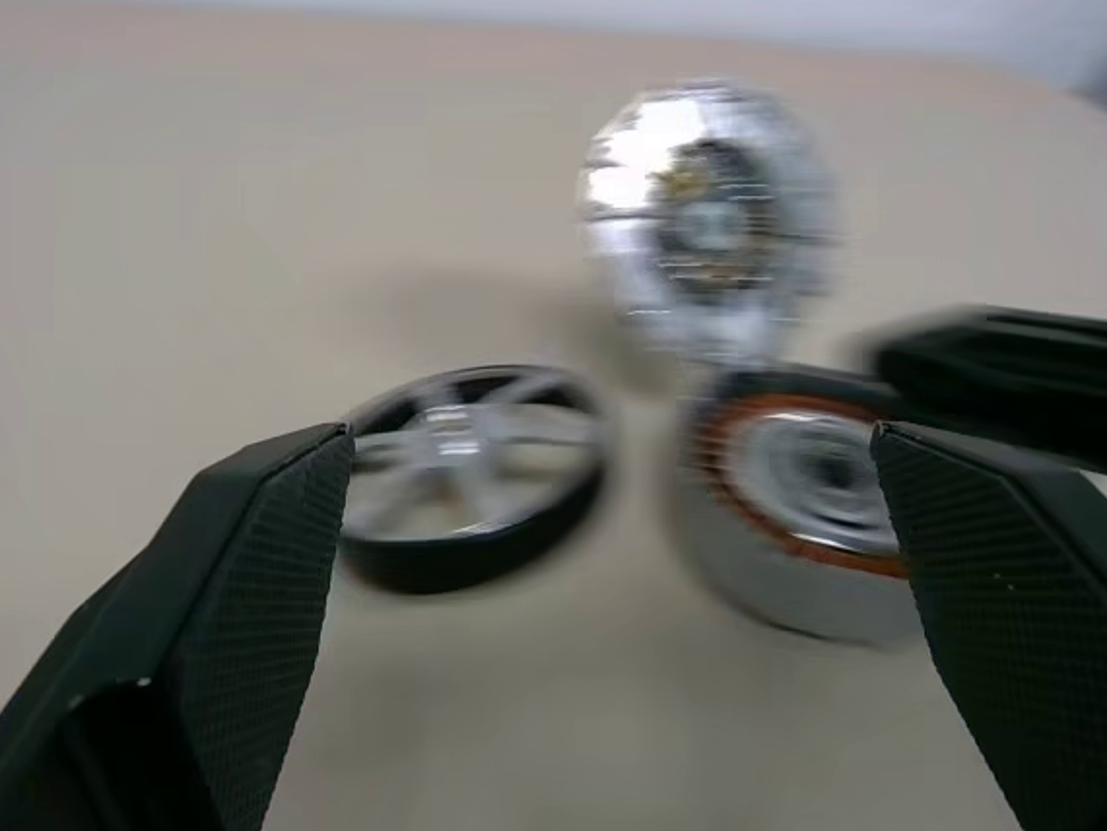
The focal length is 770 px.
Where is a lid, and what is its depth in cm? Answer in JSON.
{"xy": [704, 179], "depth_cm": 24.3}
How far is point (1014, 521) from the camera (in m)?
0.072
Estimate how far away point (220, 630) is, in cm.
6.3
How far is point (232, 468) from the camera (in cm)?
7.8
